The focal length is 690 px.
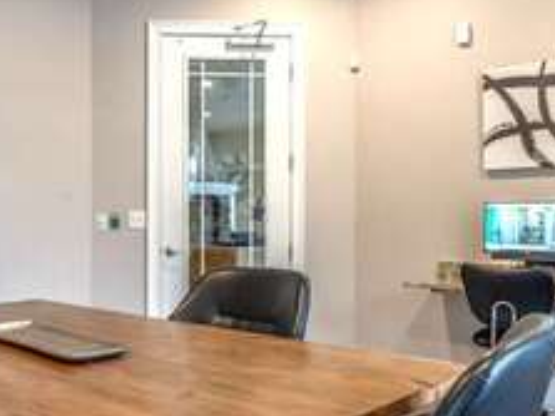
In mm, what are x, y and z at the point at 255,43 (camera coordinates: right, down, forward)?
(-161, -1061, 4492)

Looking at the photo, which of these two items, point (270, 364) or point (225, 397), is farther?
point (270, 364)

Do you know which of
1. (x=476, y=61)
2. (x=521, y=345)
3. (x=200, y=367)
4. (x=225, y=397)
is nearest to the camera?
(x=521, y=345)

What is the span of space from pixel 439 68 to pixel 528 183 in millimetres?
886

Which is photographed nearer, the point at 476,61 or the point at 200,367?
the point at 200,367

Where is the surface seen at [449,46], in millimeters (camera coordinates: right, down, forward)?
(1013, -967, 4252)

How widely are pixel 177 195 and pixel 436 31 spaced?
189 cm

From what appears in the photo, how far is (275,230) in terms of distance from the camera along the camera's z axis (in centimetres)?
450

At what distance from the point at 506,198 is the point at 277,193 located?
4.53 feet

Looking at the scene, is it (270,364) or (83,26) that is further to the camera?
(83,26)

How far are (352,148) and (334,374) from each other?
3.17m

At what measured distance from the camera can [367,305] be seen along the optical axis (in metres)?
4.53

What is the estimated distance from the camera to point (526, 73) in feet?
12.9

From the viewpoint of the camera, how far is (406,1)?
14.5 ft

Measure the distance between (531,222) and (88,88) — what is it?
9.06 ft

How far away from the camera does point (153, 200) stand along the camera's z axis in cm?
437

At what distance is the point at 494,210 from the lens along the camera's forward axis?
155 inches

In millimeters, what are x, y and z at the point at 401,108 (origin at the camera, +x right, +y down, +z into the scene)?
(763, -621, 4410)

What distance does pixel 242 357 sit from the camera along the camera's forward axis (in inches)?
67.6

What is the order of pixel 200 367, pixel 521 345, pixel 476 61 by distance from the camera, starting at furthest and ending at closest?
1. pixel 476 61
2. pixel 200 367
3. pixel 521 345

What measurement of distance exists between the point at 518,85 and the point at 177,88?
2038 millimetres

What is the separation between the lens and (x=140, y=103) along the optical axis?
4.38 meters

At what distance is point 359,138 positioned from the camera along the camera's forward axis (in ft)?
15.1
